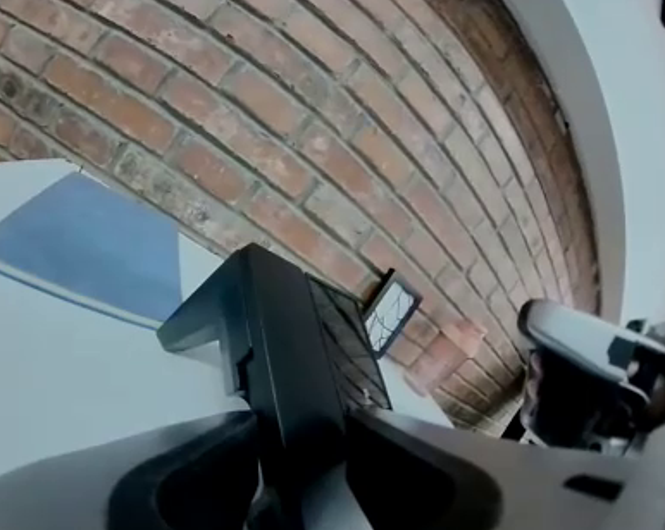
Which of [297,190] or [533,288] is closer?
[297,190]

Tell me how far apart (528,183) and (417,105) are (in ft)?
1.08

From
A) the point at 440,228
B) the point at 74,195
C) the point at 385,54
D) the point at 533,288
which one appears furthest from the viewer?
the point at 533,288

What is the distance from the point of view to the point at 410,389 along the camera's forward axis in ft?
1.62

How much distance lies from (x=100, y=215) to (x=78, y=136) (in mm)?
176

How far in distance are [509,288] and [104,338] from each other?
2.493ft

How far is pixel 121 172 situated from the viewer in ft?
0.90

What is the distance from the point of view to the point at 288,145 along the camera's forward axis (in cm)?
33.8

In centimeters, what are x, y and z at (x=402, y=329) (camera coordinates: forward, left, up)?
(49.5, -13.8, -12.5)

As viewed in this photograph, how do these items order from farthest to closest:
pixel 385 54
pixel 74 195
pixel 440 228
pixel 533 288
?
pixel 533 288
pixel 440 228
pixel 385 54
pixel 74 195

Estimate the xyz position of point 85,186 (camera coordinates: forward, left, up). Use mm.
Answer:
(208, 270, 93)

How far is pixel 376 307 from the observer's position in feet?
1.45

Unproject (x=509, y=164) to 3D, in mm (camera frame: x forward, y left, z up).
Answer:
(472, -361, 206)

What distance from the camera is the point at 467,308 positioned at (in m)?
0.57

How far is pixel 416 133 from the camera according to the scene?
0.39m

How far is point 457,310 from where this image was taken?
565 mm

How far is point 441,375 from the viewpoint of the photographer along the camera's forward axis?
1.591ft

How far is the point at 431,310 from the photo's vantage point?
537 millimetres

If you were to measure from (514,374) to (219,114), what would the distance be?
1.11 m

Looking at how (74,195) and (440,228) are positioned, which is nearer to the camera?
(74,195)

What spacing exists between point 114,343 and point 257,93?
0.33m

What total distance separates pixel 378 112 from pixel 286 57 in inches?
5.94

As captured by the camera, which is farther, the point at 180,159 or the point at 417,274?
the point at 417,274
